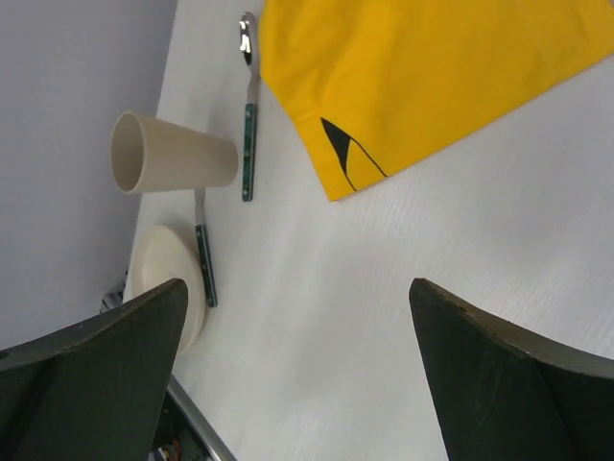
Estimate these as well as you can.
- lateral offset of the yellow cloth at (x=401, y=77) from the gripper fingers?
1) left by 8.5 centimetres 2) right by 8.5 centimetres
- 2)
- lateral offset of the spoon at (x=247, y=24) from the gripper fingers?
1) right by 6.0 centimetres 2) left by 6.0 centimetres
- 2)
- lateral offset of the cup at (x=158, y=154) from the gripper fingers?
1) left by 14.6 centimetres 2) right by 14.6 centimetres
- 1)
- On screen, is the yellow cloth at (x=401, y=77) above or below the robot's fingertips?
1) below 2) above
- 2)
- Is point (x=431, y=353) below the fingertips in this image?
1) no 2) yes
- 2)
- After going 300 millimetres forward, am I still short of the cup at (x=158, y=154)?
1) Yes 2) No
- 2)
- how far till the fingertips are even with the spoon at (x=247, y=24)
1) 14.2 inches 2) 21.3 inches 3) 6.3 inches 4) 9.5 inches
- 1)
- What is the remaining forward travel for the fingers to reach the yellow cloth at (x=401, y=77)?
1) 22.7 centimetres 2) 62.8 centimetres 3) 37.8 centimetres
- 1)
